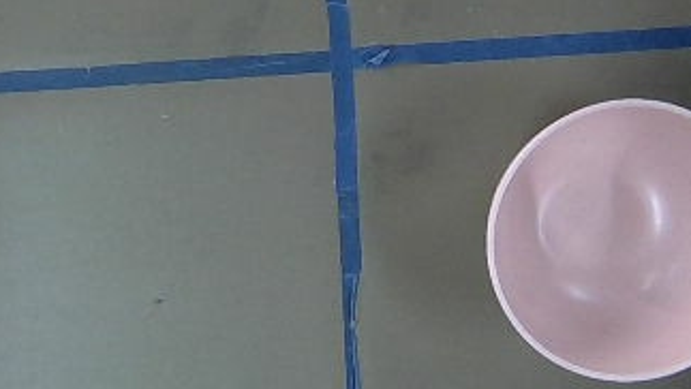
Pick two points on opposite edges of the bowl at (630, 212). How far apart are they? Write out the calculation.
Real size ≈ 12.0 cm
Opposite edges: (630, 99), (630, 381)
Size in pixels = 381 - 99 = 282 px
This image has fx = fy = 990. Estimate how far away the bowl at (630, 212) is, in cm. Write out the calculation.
Distance = focal length * real size / size in pixels = 990 * 12.0 / 282 = 42.1 cm
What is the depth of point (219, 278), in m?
0.470
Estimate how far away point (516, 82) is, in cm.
46.2
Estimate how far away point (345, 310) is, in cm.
47.1
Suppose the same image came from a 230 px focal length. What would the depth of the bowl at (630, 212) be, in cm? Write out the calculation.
Distance = focal length * real size / size in pixels = 230 * 12.0 / 282 = 9.8 cm
